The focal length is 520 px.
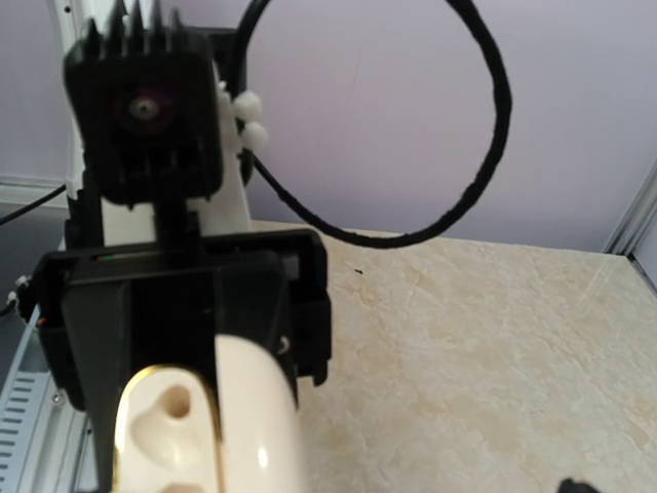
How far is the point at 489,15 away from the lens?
591 mm

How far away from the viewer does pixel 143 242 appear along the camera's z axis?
0.574ft

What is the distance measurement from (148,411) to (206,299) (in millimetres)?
54

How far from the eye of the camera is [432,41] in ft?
1.99

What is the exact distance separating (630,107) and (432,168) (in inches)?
12.41

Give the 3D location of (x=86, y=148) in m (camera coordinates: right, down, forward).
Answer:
(-0.059, -0.025, 0.124)

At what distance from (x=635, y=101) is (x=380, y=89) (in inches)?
15.32

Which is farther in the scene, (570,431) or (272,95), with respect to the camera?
(272,95)

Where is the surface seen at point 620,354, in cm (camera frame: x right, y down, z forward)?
(38.1, 13.9, 61.1)

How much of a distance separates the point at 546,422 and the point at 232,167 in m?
0.47

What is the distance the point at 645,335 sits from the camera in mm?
651

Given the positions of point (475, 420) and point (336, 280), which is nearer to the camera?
point (475, 420)

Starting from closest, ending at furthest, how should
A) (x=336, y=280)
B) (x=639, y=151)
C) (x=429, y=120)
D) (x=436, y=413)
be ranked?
1. (x=436, y=413)
2. (x=336, y=280)
3. (x=429, y=120)
4. (x=639, y=151)

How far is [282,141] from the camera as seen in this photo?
0.67 meters

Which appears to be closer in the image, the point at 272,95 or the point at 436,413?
the point at 436,413

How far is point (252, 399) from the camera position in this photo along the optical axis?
0.314ft

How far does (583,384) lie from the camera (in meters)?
0.56

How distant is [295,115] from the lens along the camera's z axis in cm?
65.3

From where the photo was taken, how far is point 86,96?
0.11 m

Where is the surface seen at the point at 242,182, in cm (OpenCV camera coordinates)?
(-2.9, -2.3, 18.4)

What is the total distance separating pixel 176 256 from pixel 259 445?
0.09 m

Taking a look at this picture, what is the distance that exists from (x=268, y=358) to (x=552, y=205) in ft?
2.59

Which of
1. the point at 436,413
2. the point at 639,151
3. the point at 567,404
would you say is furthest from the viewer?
the point at 639,151
